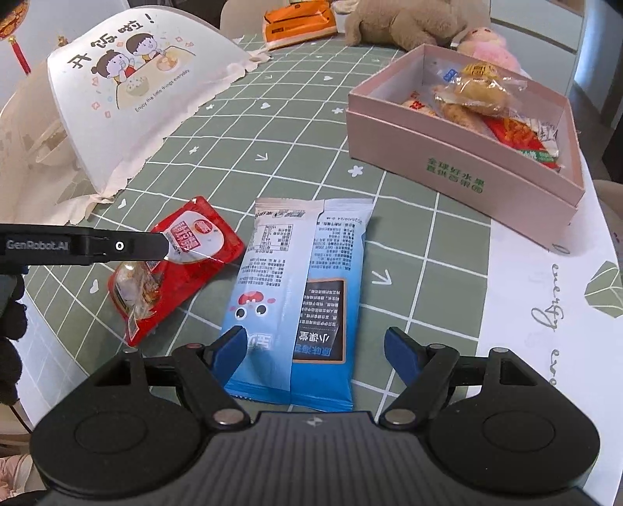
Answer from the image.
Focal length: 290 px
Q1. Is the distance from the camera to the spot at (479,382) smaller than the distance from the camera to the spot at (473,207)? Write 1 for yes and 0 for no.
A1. 1

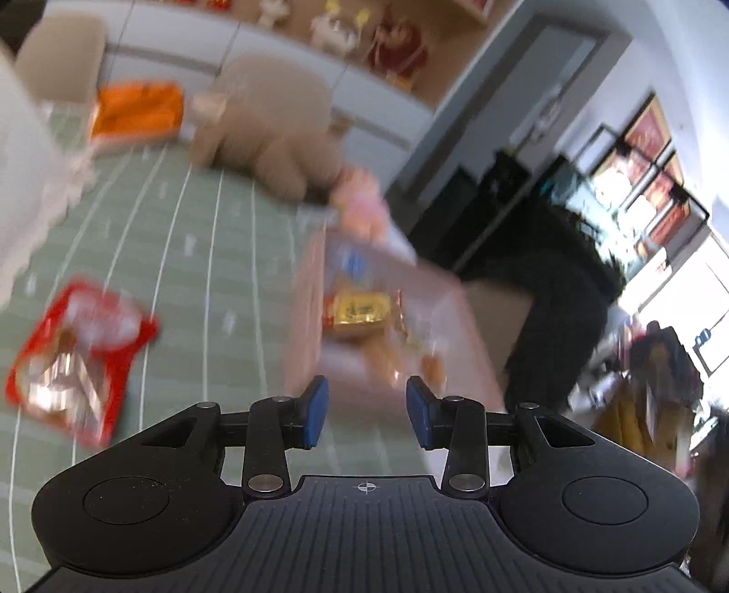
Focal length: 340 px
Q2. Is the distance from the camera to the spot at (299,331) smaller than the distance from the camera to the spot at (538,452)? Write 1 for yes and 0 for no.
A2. 0

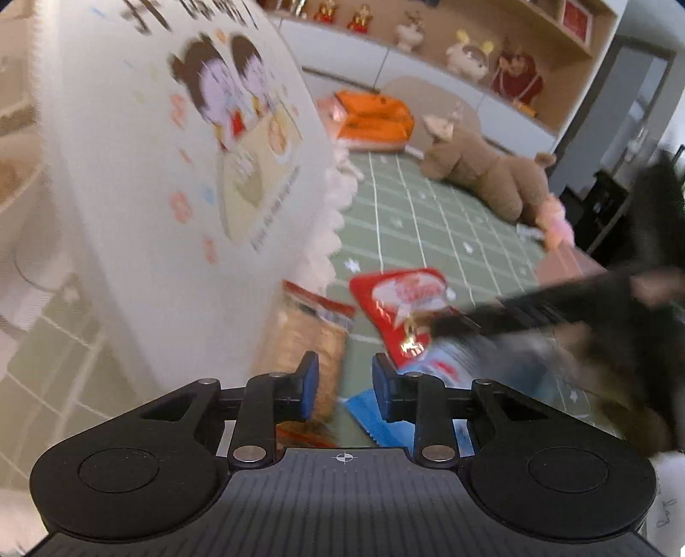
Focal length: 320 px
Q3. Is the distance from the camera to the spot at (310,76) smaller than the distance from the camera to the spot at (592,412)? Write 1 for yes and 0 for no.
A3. 0

